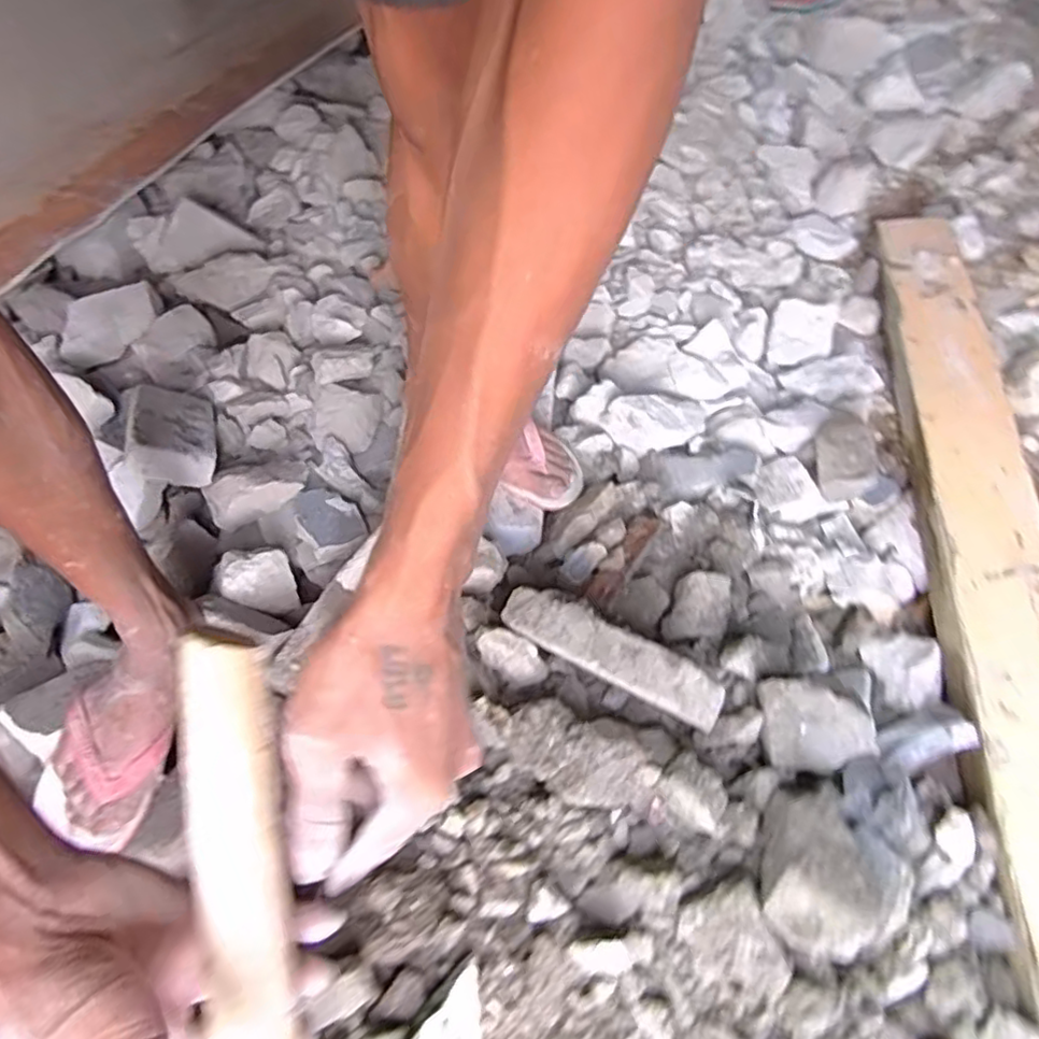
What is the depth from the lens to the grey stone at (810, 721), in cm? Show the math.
Edges: (760, 732), (876, 731)
Actual size across the line of sight ≈ 11.3 cm
Apparent size = sqrt((876 - 760)^2 + (732 - 731)^2) = 116 px
Focal length ≈ 680 px
Depth = focal length * actual size / apparent size = 680 * 11.3 / 116 = 66.2 cm
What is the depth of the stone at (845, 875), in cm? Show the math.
Edges: (830, 785), (830, 963)
Actual size across the line of sight ≈ 15.3 cm
Apparent size = 963 - 785 = 178 px
Depth = focal length * actual size / apparent size = 680 * 15.3 / 178 = 58.4 cm
